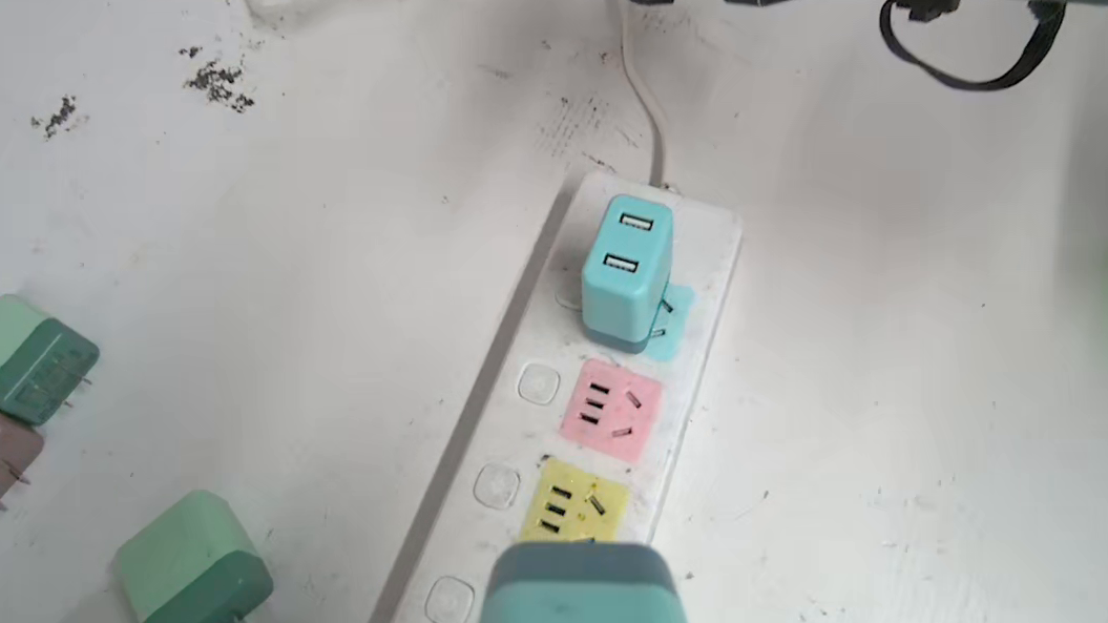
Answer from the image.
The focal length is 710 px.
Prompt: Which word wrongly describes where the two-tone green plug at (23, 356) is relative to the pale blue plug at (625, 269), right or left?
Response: right

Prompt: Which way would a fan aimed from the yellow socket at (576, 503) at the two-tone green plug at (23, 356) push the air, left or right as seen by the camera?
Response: left

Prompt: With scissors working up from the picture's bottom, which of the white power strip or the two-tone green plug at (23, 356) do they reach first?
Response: the two-tone green plug

